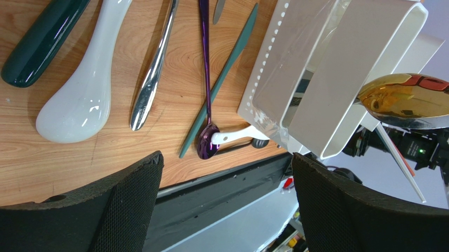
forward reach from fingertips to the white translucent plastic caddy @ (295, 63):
9.1 centimeters
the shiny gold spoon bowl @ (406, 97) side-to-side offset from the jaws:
11.5 centimeters to the right
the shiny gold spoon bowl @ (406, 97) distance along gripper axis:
2.8 centimeters
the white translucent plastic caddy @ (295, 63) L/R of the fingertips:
right
